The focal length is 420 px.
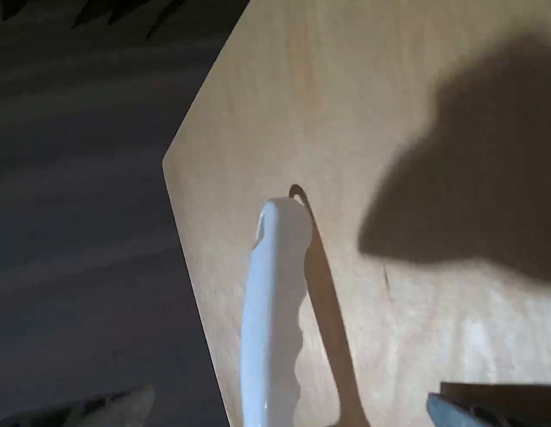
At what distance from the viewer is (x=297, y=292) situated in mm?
161

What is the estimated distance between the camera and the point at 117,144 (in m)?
1.04

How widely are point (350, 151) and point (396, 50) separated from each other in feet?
0.12

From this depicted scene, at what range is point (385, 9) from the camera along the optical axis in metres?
0.11

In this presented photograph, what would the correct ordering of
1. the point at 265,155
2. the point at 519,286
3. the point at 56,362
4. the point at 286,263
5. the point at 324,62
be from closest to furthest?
the point at 519,286
the point at 324,62
the point at 286,263
the point at 265,155
the point at 56,362

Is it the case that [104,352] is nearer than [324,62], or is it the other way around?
[324,62]

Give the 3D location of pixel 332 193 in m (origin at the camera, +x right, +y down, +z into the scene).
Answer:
(0.020, -0.008, 0.151)

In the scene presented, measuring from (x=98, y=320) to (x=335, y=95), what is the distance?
1.03 m

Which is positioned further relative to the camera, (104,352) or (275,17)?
(104,352)

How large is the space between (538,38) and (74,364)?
1137mm

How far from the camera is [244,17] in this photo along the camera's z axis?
19.0 cm

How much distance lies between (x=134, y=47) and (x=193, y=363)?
0.82 meters

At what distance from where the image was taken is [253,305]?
16.2 centimetres

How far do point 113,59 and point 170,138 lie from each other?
230mm

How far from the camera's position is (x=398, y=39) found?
4.17 inches

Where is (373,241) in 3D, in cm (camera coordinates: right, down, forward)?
(3.1, 0.8, 13.3)

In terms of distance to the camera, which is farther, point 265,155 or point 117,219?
point 117,219

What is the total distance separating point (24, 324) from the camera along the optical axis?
0.95 m

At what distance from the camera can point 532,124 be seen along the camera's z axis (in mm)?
76

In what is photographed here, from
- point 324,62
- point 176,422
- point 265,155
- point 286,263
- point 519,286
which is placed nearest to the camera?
point 519,286

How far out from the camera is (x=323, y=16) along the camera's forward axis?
0.13 m

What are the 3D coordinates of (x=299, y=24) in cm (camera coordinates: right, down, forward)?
(0.8, -6.6, 15.0)

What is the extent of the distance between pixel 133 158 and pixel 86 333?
1.473 ft
